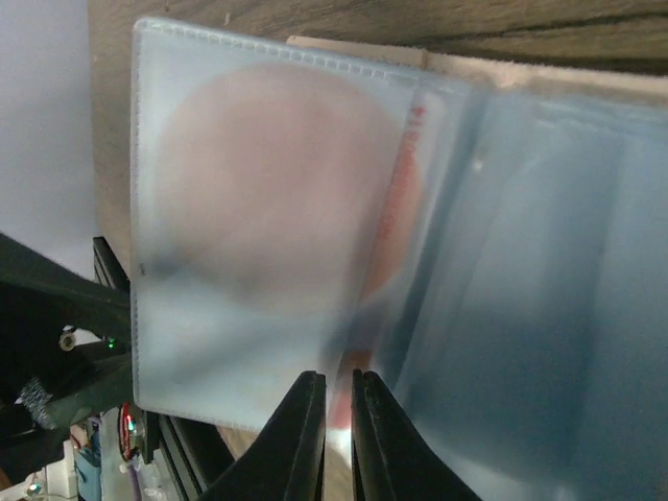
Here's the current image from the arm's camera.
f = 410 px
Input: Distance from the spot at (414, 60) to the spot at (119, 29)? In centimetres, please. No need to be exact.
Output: Straight line: 36 cm.
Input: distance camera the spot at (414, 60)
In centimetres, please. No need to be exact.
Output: About 8 cm from the camera.
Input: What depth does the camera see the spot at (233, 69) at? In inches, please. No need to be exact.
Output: 3 in, roughly.
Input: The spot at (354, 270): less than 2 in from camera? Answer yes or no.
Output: No.
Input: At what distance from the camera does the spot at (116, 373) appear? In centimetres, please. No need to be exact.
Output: 11 cm from the camera.
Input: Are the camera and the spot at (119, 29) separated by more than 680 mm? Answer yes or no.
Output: No.
